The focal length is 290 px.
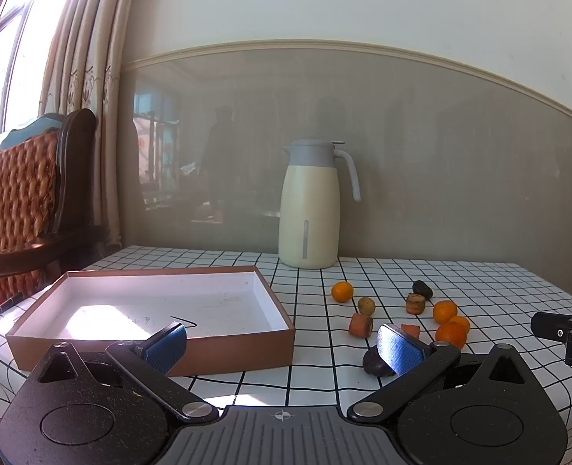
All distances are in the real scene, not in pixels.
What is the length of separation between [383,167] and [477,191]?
0.979ft

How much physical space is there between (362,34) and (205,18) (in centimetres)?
45.9

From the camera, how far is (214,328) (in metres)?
0.36

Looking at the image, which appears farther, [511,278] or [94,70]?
[94,70]

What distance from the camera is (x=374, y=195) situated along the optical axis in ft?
2.37

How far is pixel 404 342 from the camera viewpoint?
4.12 inches

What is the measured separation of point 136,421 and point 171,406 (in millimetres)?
11

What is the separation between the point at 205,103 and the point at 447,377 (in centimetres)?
79.8

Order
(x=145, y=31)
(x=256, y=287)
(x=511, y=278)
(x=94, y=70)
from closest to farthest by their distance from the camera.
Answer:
1. (x=256, y=287)
2. (x=511, y=278)
3. (x=94, y=70)
4. (x=145, y=31)

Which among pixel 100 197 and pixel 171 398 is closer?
pixel 171 398

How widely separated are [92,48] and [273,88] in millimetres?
605

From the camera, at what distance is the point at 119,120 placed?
0.73 meters

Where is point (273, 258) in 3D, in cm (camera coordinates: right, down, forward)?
(-2.9, 6.2, 69.3)

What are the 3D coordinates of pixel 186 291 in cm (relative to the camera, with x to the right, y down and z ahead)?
(-16.2, 9.5, 45.0)

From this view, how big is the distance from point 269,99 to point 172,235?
45.3 cm

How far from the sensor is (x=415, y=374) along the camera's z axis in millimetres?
71

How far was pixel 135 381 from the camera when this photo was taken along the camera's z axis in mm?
66

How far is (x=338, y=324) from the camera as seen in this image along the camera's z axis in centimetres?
38.9

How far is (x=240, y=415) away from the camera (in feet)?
0.18

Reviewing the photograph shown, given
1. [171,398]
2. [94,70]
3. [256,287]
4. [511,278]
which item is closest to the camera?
[171,398]

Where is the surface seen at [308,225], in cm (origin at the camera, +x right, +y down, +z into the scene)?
(4.7, -1.5, 60.0)

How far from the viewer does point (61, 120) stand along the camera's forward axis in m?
0.63

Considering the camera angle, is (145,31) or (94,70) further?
(145,31)
